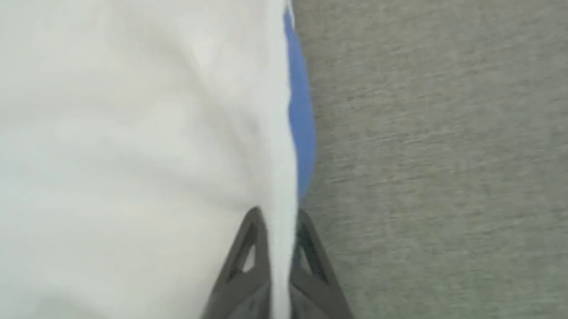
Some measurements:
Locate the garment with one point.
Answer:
(18, 175)
